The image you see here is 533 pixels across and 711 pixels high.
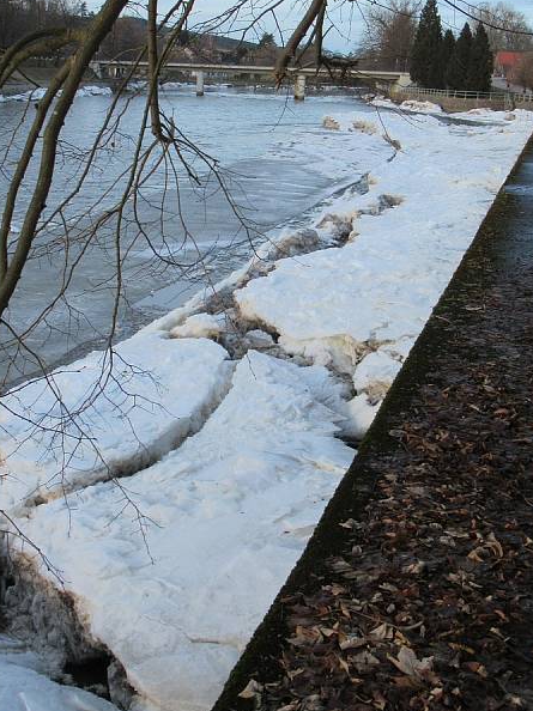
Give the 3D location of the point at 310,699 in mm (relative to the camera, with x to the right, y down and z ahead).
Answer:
(135, 1050, 2708)

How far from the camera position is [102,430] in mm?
7042

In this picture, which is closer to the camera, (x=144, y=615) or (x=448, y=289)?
(x=144, y=615)

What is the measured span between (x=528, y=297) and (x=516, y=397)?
8.10ft

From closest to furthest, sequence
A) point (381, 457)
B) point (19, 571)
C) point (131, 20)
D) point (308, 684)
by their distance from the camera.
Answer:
point (308, 684) < point (131, 20) < point (381, 457) < point (19, 571)

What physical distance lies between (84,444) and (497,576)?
4314 millimetres

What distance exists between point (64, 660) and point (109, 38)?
3383 millimetres

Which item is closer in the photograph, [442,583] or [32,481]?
[442,583]

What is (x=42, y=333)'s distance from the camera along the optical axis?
428 inches

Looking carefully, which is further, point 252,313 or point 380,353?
point 252,313

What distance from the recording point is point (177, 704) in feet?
14.1

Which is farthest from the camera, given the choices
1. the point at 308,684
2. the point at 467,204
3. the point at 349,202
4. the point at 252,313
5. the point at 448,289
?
the point at 349,202

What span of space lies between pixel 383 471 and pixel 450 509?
1.48 feet

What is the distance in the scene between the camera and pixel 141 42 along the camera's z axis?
3.51m

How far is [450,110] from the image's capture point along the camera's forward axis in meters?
60.8

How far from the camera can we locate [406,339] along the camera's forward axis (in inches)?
343

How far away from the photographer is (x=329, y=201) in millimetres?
21878

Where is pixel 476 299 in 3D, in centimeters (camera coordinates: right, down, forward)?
(170, -45, 704)

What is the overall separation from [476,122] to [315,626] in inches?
1976

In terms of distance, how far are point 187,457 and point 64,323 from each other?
169 inches

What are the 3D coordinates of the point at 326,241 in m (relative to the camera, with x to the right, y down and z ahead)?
(1.09, -2.08, 15.64)

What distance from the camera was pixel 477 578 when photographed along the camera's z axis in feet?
10.8

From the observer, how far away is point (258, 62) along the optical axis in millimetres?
4127
